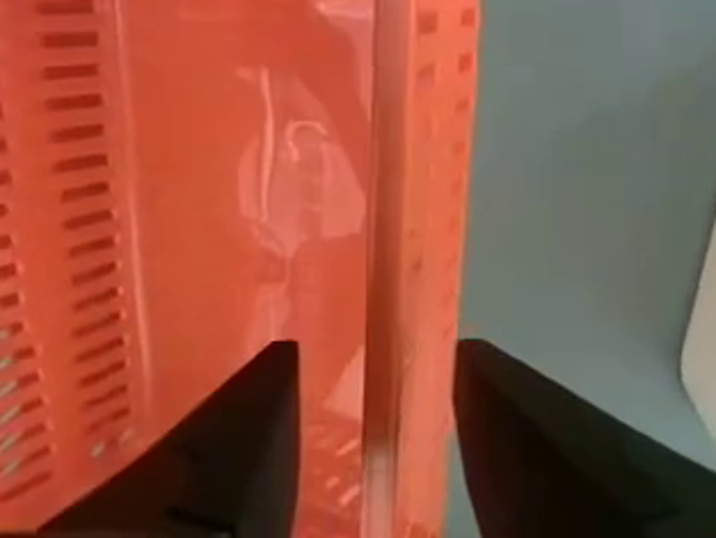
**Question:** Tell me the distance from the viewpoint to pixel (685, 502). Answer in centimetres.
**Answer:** That's 6.5cm.

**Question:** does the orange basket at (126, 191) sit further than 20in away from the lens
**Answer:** No

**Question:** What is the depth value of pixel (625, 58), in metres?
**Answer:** About 0.192m.

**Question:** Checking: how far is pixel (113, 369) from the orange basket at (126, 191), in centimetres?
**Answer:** Close to 4.5cm.

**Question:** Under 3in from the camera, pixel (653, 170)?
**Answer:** No

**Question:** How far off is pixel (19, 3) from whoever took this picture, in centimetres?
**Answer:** Looks like 14.1cm.

